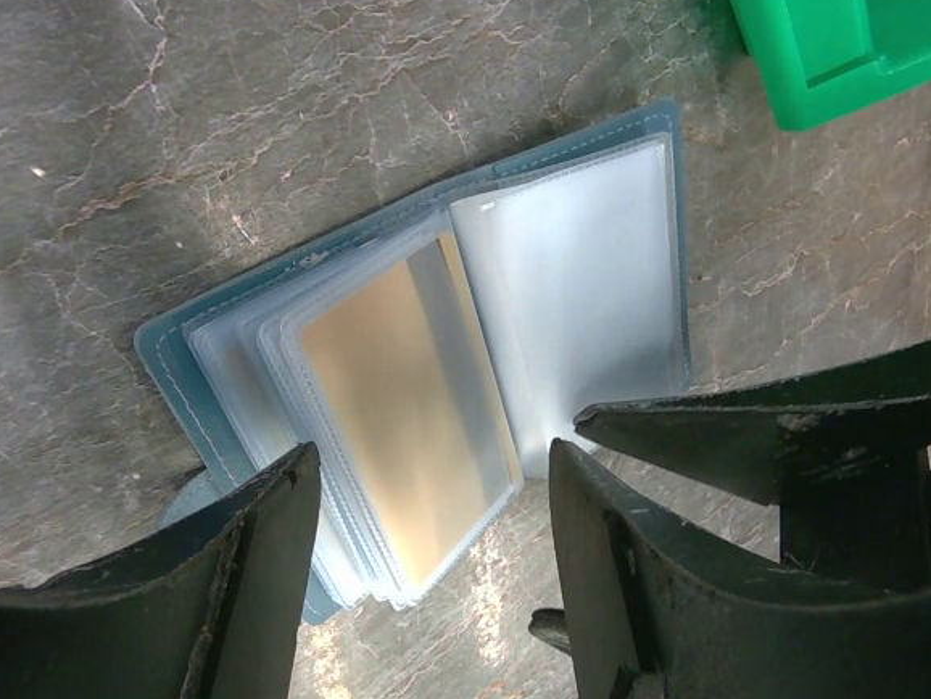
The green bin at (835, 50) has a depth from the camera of 18.2 centimeters.
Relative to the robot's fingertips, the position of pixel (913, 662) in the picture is lower.
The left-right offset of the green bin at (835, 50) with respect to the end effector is 11.7 centimeters right.
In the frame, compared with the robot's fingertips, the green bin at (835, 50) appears higher.
